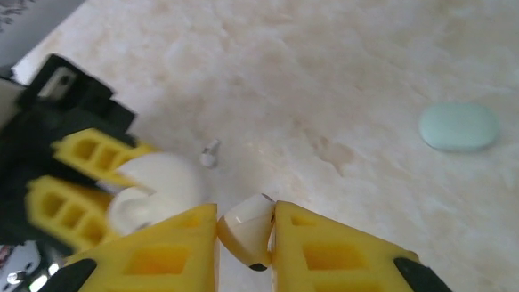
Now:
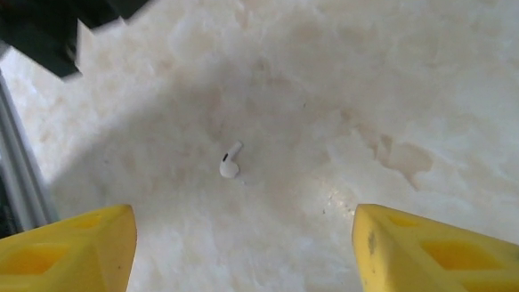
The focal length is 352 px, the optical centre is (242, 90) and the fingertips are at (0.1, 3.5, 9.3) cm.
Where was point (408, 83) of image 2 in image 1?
[342, 100]
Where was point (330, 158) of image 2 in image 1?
[284, 153]
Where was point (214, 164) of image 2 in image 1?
[196, 156]
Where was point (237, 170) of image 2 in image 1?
[214, 161]
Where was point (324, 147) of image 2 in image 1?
[280, 145]
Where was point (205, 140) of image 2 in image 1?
[190, 137]
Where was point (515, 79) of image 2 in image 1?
[414, 100]
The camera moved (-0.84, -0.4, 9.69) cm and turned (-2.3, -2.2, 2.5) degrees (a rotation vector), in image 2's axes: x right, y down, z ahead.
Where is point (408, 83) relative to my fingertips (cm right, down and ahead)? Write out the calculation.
Match in image 1: (342, 100)
Lens distortion: small
Without the rotation = (342, 100) rotated by (2.3, 2.2, -2.5) degrees = (357, 81)
Disparity in x = 357 - 408 = -51 px
Pixels from centre = 357 - 242 = 115 px
Depth = (focal length · move right - pixels from centre · move ahead) / disparity = (352 · (-0.84) - 115 · 9.69) / (-51) = (-295.68 - 1114.35) / (-51) = -1410.03 / (-51) = 27.6 cm
Right of the camera = (x - centre x) · depth / focal length = (408 - 242) · 27.6 / 352 = 13.0 cm
Down from the camera = (y - centre y) · depth / focal length = (83 - 90) · 27.6 / 352 = -0.5 cm
Offset = (right, down, depth) - fingertips = (13.0, -0.5, 27.6) - (0.1, 3.5, 9.3) = (12.9, -4.0, 18.3) cm
If I closed now, would that point be between the fingertips? no
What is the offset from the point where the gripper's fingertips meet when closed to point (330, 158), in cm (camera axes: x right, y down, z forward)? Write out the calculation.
Match in image 1: (284, 153)
Lens distortion: small
Without the rotation = (284, 153) rotated by (2.3, 2.2, -2.5) degrees = (300, 137)
Disparity in x = 300 - 330 = -30 px
Pixels from centre = 300 - 242 = 58 px
Depth = (focal length · move right - pixels from centre · move ahead) / disparity = (352 · (-0.84) - 58 · 9.69) / (-30) = (-295.68 - 562.02) / (-30) = -857.7 / (-30) = 28.6 cm
Right of the camera = (x - centre x) · depth / focal length = (330 - 242) · 28.6 / 352 = 7.2 cm
Down from the camera = (y - centre y) · depth / focal length = (158 - 90) · 28.6 / 352 = 5.5 cm
Offset = (right, down, depth) - fingertips = (7.2, 5.5, 28.6) - (0.1, 3.5, 9.3) = (7.1, 2.0, 19.3) cm
If I closed now, would that point be between the fingertips? no
